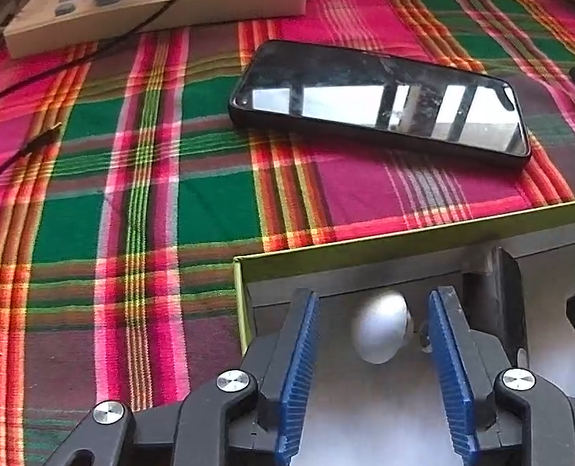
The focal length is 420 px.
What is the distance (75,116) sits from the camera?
0.754ft

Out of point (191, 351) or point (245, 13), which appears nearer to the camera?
point (191, 351)

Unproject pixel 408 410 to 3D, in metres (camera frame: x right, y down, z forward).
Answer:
(0.039, 0.063, 0.133)

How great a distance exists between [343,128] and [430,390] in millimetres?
128

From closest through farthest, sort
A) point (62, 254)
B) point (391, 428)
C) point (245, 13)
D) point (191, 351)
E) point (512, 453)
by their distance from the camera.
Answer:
point (512, 453) → point (391, 428) → point (191, 351) → point (62, 254) → point (245, 13)

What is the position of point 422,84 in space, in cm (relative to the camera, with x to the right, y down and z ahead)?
(7.5, -8.4, 21.9)

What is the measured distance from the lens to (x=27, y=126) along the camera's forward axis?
22.8 centimetres

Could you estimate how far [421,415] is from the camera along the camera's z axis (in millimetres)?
132

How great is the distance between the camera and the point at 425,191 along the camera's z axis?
0.186 meters

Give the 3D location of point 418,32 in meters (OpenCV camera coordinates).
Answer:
(0.092, -0.148, 0.275)

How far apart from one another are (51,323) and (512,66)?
0.317 m

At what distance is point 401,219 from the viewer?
179mm

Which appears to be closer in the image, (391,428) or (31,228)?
(391,428)

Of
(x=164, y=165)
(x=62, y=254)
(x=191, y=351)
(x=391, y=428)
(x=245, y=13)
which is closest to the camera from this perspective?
(x=391, y=428)

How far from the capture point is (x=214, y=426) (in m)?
0.072

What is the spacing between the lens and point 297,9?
281 mm

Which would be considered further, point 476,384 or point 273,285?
point 273,285

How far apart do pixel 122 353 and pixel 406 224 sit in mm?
130

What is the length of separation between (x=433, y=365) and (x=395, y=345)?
0.026 metres

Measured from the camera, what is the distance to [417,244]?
13.9 centimetres

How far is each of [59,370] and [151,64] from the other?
198 mm

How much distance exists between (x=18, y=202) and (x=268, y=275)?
151 mm

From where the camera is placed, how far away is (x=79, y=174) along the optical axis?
0.203m
